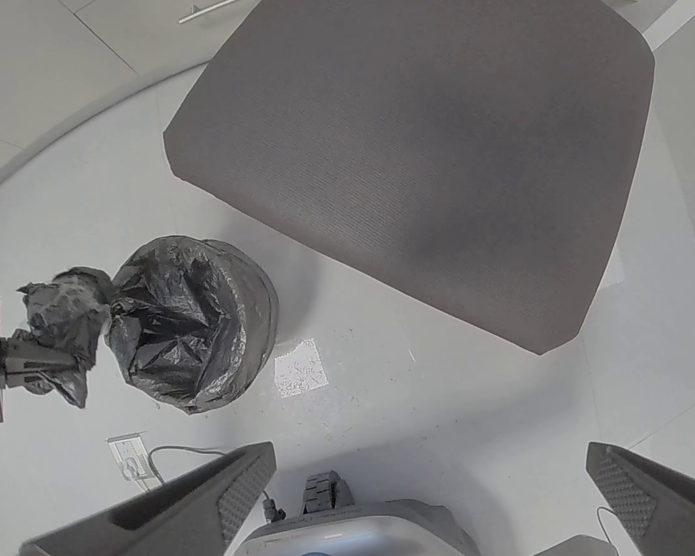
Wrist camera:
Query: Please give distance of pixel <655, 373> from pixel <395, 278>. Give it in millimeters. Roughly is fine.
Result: 874
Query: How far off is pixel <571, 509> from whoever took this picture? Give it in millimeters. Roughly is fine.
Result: 612
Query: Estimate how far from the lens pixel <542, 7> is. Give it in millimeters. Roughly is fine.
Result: 220
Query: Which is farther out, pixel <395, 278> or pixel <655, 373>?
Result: pixel <655, 373>
